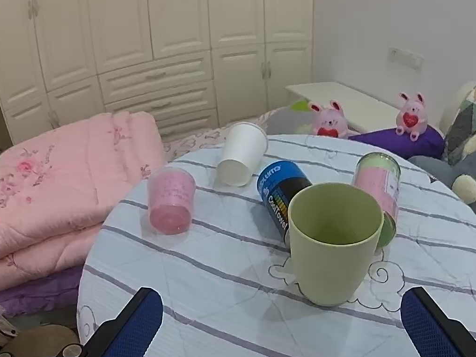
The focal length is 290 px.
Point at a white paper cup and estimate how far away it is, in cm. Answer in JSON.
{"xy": [242, 154], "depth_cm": 41.0}
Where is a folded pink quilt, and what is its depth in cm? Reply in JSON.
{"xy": [43, 199], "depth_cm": 66.4}
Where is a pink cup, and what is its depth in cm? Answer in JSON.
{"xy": [172, 201], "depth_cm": 32.8}
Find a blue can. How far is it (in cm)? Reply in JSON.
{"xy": [279, 192], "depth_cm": 33.2}
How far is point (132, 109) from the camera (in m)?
1.685
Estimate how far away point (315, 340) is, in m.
0.237
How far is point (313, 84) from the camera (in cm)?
178.9
